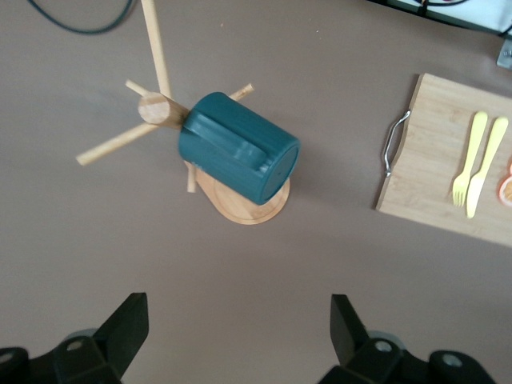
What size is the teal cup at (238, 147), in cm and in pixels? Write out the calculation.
Physical span ≈ 11.9 cm
Opposite edges: (187, 116), (287, 177)
Apparent span = √((287 − 187)² + (177 − 116)²) = 117 px
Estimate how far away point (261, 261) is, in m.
0.562
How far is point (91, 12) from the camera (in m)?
0.491
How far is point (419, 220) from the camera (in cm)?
54.3
